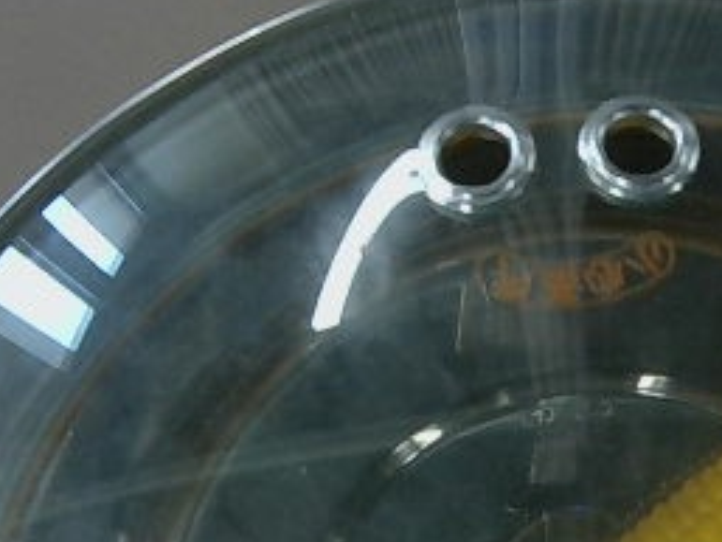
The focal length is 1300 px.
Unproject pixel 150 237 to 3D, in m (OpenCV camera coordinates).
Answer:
(-0.033, -0.005, 0.217)

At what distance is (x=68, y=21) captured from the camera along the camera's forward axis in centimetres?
34.9

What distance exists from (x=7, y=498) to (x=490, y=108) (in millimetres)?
101

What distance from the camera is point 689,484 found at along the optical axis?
0.239 m

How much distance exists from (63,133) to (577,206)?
160mm

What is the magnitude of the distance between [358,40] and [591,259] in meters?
0.071

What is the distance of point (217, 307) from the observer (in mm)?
234

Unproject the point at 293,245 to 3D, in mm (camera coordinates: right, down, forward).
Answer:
(-11, -4, 232)

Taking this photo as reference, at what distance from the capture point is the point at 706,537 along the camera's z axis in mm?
223

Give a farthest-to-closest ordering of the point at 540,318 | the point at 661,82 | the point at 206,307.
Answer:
1. the point at 540,318
2. the point at 206,307
3. the point at 661,82

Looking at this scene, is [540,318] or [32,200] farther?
[540,318]

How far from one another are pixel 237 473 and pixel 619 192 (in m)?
0.097

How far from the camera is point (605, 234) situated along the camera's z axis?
24.3 cm

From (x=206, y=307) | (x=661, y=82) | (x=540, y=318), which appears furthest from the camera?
(x=540, y=318)

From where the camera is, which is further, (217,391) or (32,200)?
(217,391)

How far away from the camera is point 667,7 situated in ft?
0.641

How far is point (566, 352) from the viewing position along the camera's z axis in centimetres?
26.7

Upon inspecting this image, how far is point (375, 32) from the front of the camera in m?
0.202

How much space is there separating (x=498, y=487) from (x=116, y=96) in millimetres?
143

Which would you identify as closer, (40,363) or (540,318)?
(40,363)

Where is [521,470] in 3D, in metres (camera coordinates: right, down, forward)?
(0.035, 0.044, 0.281)

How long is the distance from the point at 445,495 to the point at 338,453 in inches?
1.04

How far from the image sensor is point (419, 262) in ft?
0.803
